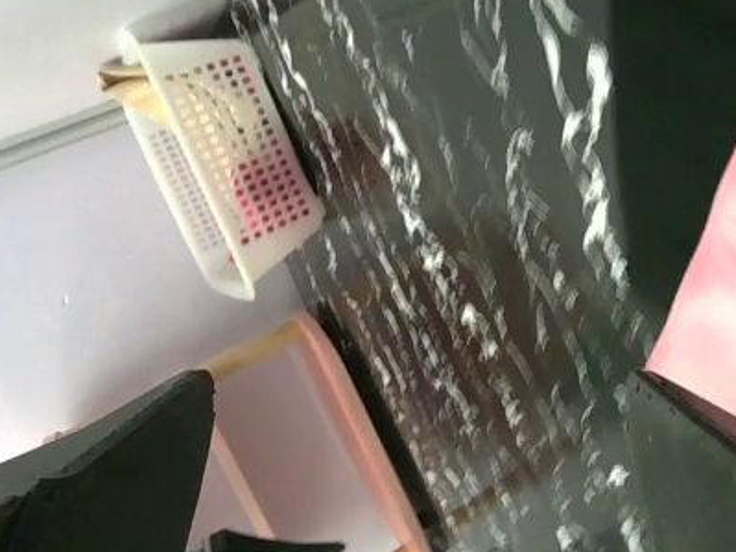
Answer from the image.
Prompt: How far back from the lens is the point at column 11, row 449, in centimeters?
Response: Along the camera's viewing axis, the point at column 11, row 449 is 96.0cm out.

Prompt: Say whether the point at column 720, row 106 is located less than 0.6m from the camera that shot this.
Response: yes

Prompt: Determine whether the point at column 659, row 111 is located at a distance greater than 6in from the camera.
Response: yes

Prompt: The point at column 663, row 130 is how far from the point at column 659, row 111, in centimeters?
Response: Straight-line distance, the point at column 659, row 111 to the point at column 663, row 130: 0.7cm.

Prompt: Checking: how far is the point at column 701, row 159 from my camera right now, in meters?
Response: From where the picture was taken, the point at column 701, row 159 is about 0.258m away.

